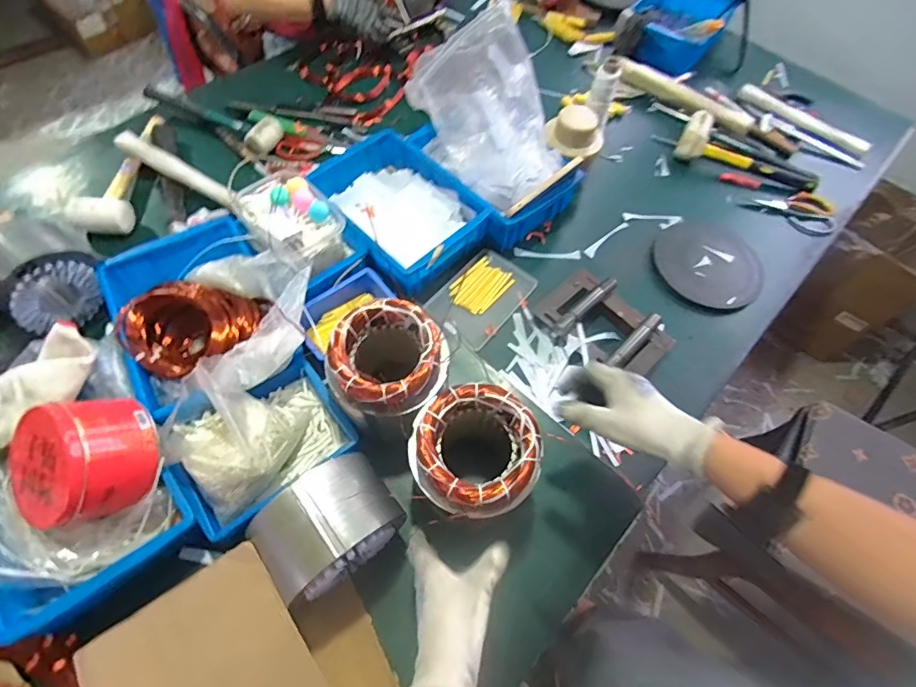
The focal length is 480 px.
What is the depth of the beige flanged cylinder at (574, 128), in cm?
88.8
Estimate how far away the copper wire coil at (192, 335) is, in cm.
66.9
